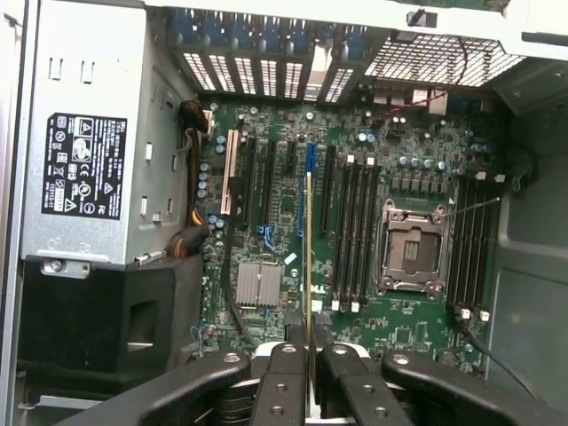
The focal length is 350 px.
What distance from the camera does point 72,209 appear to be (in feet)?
0.73

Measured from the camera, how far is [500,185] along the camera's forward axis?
0.37 meters

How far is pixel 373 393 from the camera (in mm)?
82

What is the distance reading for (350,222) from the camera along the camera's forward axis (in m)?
0.37

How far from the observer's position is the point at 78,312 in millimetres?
221

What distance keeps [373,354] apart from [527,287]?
0.541 ft

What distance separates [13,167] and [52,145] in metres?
0.03

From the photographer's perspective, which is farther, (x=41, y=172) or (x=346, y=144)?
(x=346, y=144)

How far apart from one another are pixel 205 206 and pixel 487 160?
0.31m

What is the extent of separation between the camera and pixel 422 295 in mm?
377

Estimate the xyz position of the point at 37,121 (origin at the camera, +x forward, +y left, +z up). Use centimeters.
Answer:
(22.0, 15.6, 6.1)

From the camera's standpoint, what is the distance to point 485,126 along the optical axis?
37.4 cm

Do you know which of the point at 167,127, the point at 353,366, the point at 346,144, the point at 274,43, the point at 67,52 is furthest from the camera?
the point at 346,144

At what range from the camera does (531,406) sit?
0.259 ft

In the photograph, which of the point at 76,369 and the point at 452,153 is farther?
the point at 452,153

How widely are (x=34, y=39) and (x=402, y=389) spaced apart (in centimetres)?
27.5

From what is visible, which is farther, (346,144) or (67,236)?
(346,144)

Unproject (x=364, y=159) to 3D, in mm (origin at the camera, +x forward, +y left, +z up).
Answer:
(365, -85, 61)

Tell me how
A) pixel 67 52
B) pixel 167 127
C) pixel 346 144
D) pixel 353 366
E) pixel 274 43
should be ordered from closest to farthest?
1. pixel 353 366
2. pixel 67 52
3. pixel 274 43
4. pixel 167 127
5. pixel 346 144

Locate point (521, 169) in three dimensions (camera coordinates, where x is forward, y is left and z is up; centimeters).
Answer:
(35.2, -24.2, 4.8)

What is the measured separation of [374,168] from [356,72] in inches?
4.41

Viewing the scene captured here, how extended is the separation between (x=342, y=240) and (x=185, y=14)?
248 millimetres

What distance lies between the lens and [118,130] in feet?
0.73
